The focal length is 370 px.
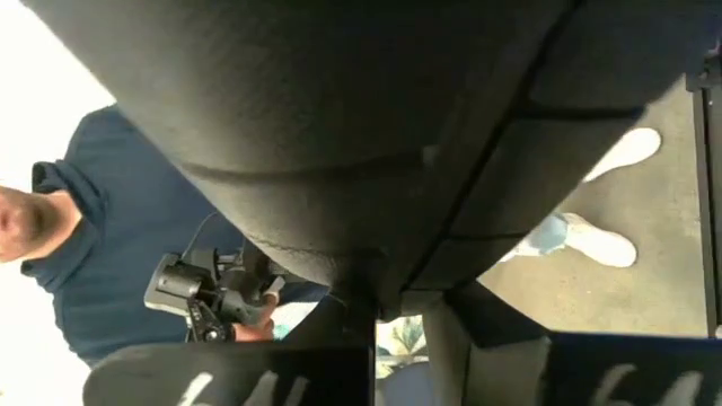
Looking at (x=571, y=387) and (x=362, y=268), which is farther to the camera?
(x=362, y=268)

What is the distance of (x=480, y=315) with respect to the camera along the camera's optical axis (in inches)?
2.66

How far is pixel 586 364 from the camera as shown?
0.037 meters

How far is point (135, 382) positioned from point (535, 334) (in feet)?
0.186

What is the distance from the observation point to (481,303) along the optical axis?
0.072 meters

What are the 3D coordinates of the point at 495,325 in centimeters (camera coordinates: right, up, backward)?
(2.2, -2.1, -6.4)

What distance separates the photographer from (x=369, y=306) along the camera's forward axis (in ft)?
0.240

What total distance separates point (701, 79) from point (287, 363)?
40.2 centimetres

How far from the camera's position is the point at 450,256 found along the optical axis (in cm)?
7.5

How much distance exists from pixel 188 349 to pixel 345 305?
0.039m

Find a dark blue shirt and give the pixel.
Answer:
[103, 259]

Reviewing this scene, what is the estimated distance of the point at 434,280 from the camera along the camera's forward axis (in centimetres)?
7.9

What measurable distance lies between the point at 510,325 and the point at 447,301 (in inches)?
0.63

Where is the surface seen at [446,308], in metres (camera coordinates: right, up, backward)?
(0.016, -0.022, -0.077)

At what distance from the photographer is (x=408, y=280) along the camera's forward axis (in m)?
0.080

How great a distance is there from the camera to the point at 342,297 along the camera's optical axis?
7.5 cm

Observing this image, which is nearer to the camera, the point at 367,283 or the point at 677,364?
the point at 677,364
